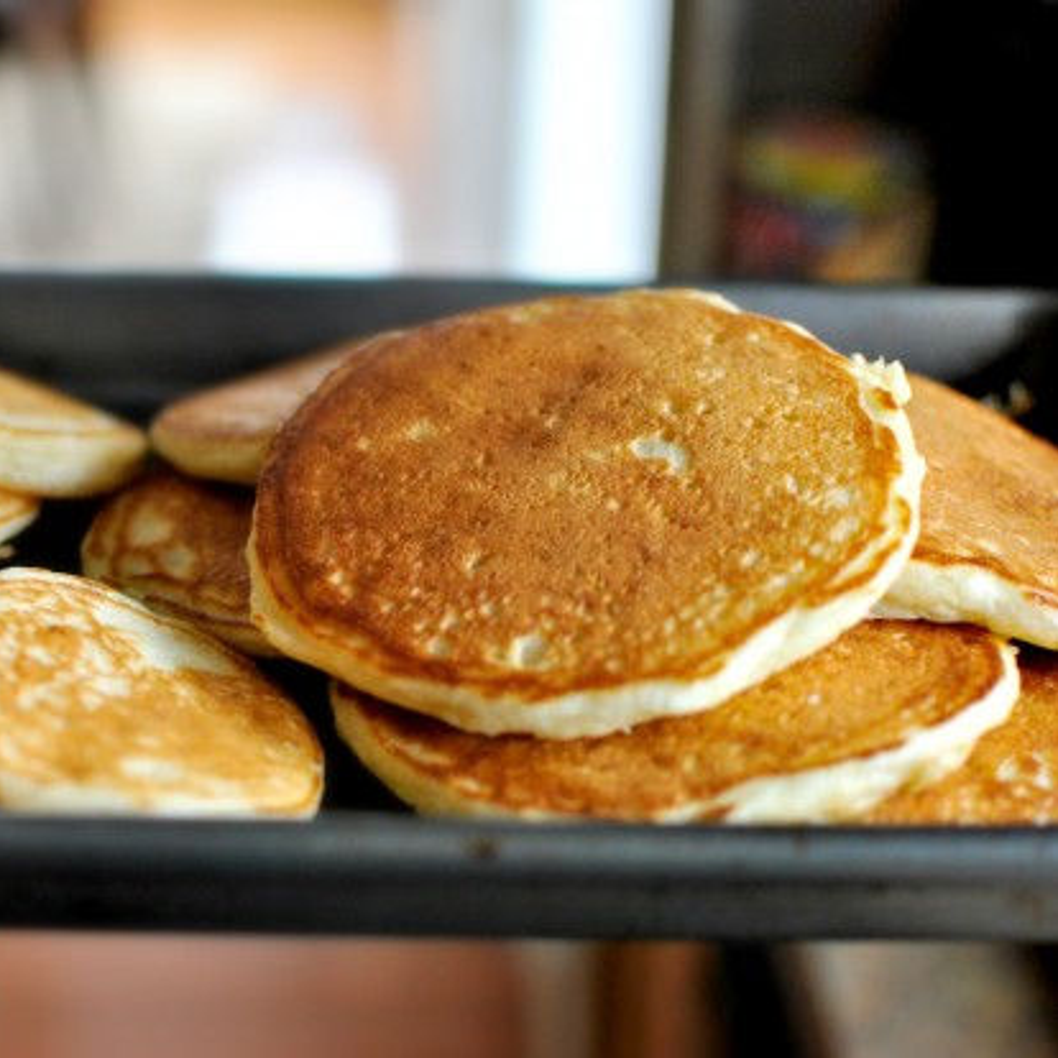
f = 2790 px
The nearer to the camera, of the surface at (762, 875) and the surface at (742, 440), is the surface at (762, 875).
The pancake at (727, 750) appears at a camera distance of 51.7 centimetres.
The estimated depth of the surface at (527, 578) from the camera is 53.1 centimetres.
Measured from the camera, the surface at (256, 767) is 51.8 centimetres away.
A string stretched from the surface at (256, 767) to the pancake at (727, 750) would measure 8.7 centimetres.
